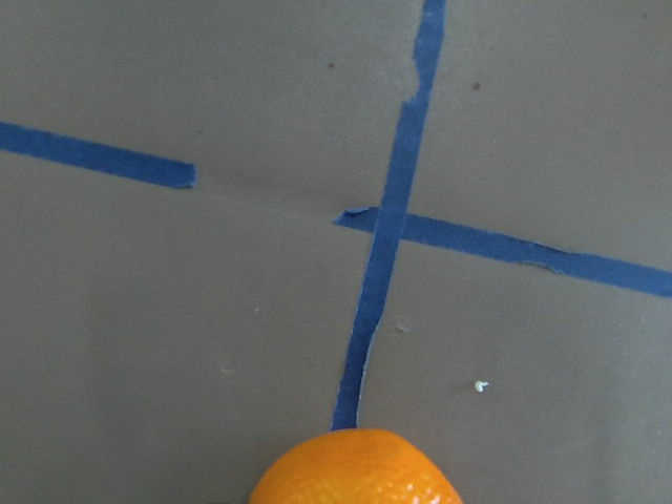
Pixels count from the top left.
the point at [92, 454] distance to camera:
17 centimeters
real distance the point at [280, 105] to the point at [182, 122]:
4 centimeters
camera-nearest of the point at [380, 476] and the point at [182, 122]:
the point at [380, 476]
